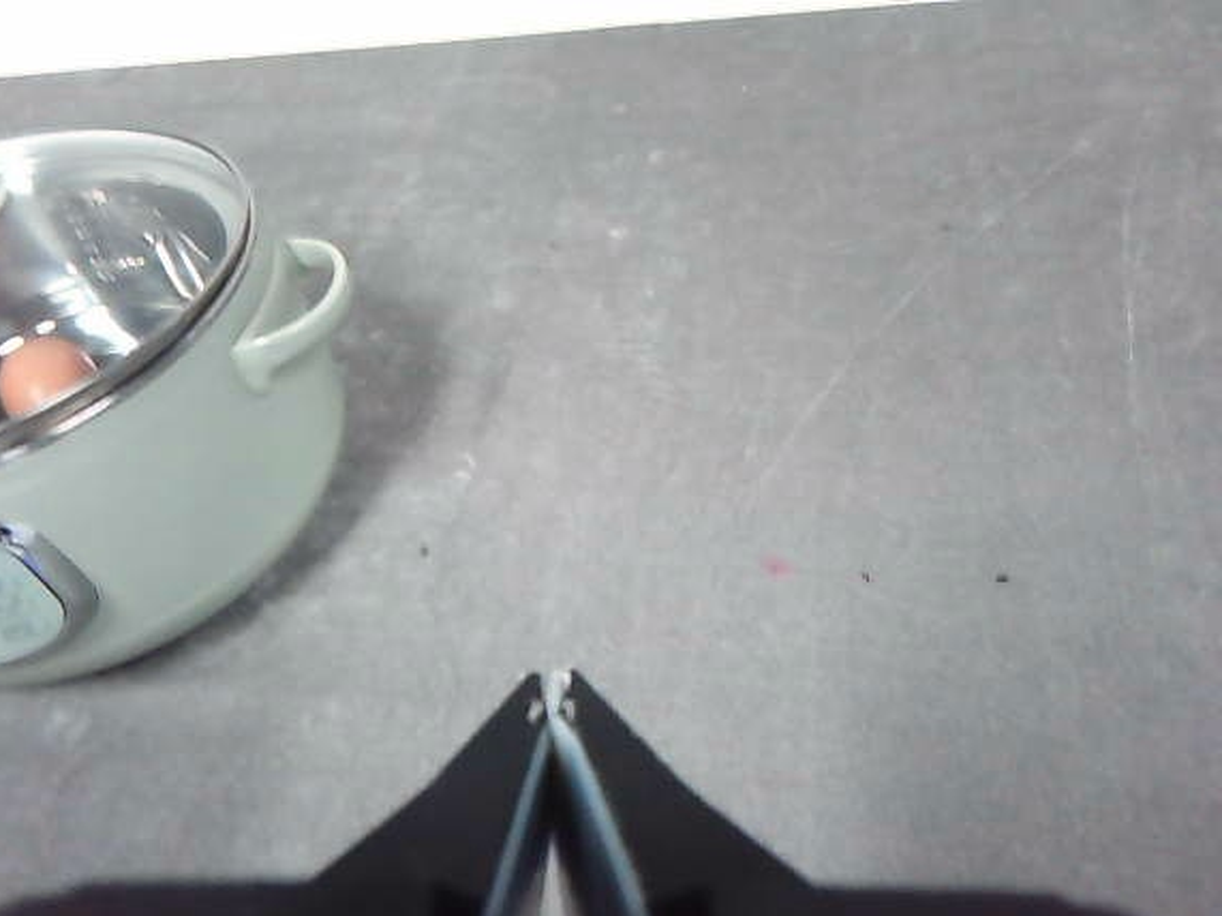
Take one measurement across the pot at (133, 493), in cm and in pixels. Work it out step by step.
True span ~ 24.9 cm
Edge pixels: (102, 131), (102, 670)
Span in pixels = 670 - 131 = 539 px
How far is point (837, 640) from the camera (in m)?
0.384
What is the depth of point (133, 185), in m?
0.457
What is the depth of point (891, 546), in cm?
40.9
